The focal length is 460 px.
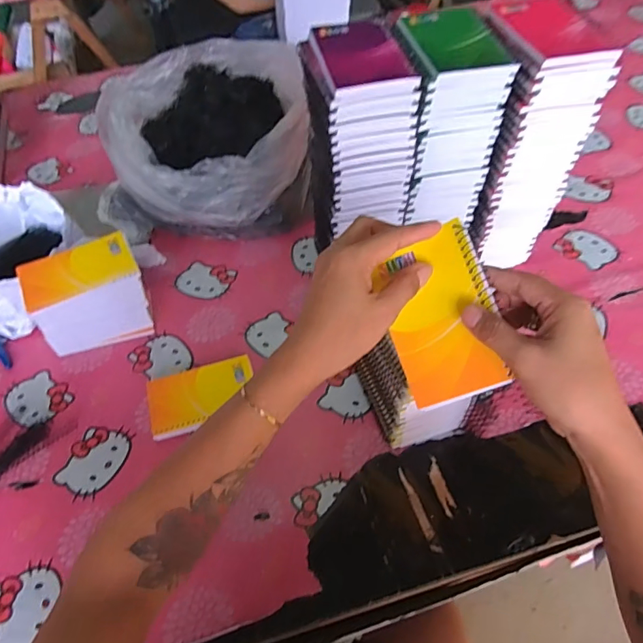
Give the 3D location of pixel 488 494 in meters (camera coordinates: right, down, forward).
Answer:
(0.182, 0.190, 0.481)

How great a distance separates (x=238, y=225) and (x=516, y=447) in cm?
50.8

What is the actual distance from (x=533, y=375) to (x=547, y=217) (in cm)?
39.7

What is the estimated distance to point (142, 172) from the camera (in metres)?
0.685

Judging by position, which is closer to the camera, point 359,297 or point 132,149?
point 359,297

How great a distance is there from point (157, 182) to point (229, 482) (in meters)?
0.510

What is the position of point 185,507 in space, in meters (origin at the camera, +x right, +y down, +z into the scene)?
(-0.096, 0.131, 0.309)

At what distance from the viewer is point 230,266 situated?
2.394ft

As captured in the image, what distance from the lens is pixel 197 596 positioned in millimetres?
429

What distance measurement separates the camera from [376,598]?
1.396 ft

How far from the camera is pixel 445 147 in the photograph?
53.7 cm

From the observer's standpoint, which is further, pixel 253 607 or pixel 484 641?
pixel 484 641

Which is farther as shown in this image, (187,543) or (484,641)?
(484,641)

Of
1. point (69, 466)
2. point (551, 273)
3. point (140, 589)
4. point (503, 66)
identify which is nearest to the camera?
point (140, 589)

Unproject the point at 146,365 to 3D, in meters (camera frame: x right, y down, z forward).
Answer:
(-0.237, 0.063, 0.619)

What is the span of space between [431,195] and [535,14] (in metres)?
0.200

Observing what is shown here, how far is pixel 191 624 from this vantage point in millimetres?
414

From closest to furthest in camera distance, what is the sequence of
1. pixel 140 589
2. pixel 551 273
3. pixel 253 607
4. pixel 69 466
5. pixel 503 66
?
pixel 140 589 → pixel 253 607 → pixel 503 66 → pixel 69 466 → pixel 551 273

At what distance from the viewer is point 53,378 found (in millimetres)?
609

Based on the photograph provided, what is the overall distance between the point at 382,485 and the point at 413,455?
5.2 centimetres

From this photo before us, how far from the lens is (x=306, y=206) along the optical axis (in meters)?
0.775

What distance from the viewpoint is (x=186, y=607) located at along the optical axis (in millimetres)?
423

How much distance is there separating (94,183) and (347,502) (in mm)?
780
